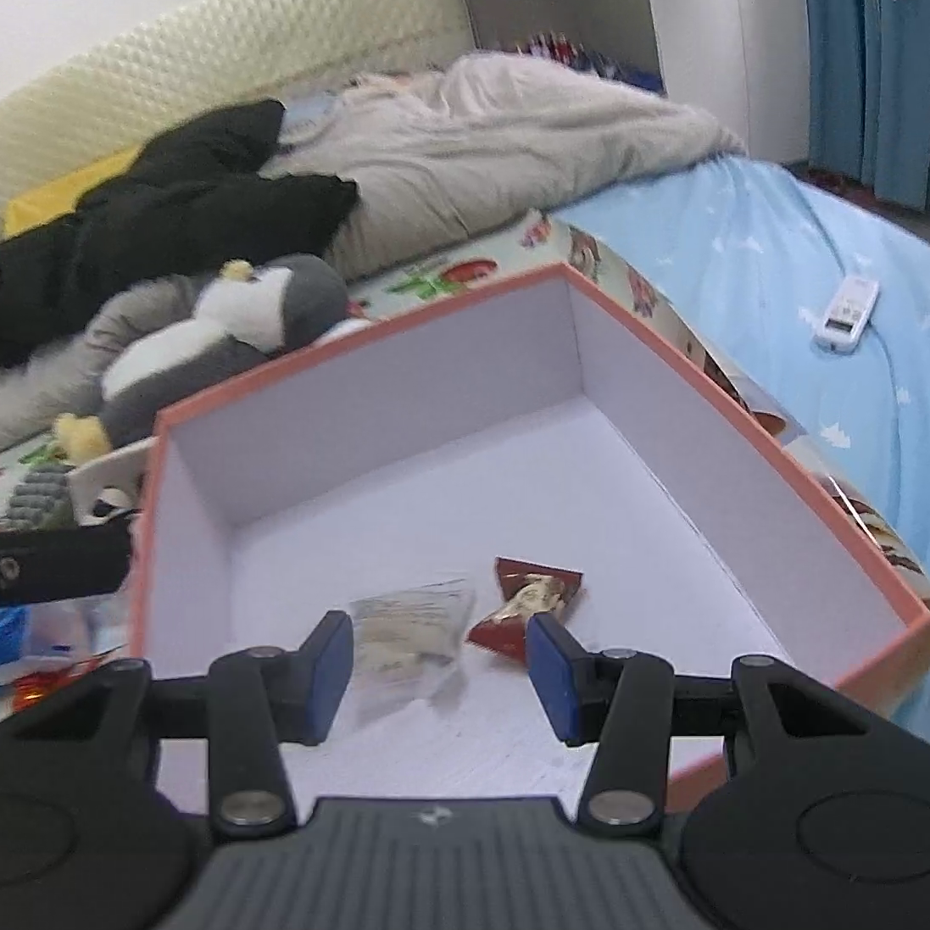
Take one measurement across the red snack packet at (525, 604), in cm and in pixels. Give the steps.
True size ≈ 5.4 cm
Endpoints: (506, 656), (541, 566)
Size in the image = √((541 − 506)² + (656 − 566)²) = 97 px
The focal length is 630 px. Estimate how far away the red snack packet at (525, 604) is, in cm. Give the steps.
Depth = focal length × true size / size in the image = 630 × 5.4 / 97 = 35.1 cm
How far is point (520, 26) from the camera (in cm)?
171.8
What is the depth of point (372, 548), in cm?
42.7
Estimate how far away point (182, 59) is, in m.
1.485
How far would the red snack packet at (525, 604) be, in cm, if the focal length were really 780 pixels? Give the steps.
Depth = focal length × true size / size in the image = 780 × 5.4 / 97 = 43.4 cm
